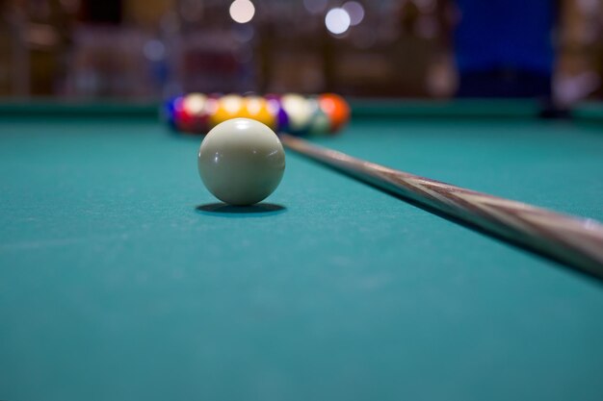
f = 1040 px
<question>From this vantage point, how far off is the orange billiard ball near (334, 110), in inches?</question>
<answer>approximately 56.1 in</answer>
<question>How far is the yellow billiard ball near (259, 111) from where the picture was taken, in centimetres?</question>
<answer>approximately 128.3 cm</answer>
